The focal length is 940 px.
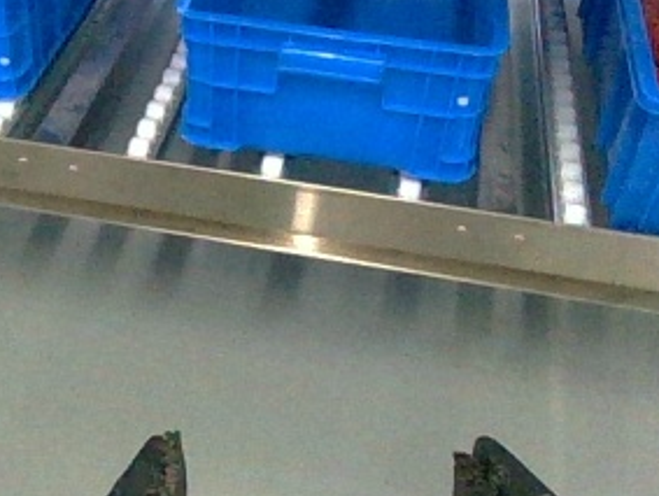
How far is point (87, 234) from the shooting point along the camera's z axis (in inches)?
52.98

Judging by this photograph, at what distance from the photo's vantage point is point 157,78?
1.150 m

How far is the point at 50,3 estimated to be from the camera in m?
1.075

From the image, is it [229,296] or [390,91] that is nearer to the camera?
[390,91]

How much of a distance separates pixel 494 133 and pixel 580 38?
0.991 ft

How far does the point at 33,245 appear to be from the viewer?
4.380ft

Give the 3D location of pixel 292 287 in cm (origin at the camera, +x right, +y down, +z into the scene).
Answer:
(-5.6, 5.6, 132.4)

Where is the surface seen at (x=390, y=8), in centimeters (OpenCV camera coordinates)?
(8.0, -32.6, 126.9)

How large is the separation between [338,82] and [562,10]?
1.652 feet

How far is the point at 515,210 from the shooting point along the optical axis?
97.9 centimetres

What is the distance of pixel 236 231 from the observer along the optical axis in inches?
39.59

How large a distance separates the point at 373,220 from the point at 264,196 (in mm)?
115

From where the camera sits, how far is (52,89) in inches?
44.33

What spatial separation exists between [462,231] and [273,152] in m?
0.222

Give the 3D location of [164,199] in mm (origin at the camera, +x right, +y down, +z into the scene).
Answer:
(-178, -52, 982)

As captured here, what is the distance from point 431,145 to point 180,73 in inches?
13.34

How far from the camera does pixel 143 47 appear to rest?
1174 millimetres

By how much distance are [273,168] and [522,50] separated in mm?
448

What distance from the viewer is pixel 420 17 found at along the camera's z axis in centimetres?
125.8
